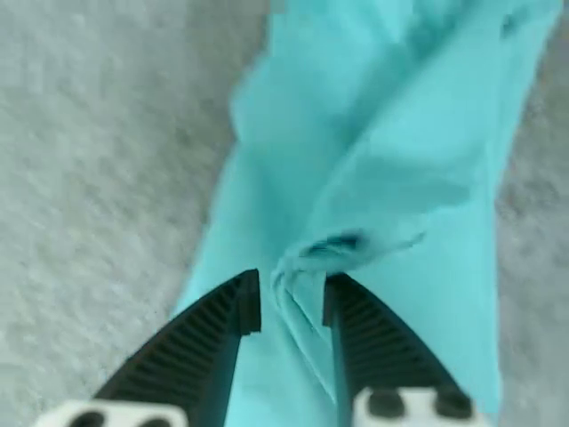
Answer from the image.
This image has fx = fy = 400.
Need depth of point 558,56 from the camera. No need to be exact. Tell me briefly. Around 14 cm.
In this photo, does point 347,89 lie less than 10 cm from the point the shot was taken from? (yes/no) no
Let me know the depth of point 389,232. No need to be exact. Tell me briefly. Estimated at 14 cm.
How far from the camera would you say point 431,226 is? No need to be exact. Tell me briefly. The camera is 14 cm from point 431,226.
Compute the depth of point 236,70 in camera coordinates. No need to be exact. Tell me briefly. I'd say 17 cm.
